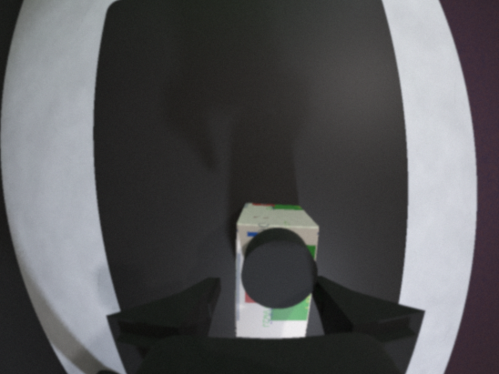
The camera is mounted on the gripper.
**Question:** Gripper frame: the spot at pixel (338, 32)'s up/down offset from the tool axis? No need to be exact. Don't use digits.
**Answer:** Twenty-two centimetres up.

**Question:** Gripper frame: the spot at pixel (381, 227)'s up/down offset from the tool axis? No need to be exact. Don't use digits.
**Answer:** One centimetre up.

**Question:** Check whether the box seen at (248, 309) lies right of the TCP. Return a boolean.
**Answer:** False

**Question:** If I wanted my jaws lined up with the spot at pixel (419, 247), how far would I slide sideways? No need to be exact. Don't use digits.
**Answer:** Eighteen centimetres right.

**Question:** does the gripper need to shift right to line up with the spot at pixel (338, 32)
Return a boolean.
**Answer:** True

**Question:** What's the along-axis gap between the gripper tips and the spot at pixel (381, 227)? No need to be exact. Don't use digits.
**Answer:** Ten centimetres.

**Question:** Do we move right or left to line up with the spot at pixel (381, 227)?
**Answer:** Right.

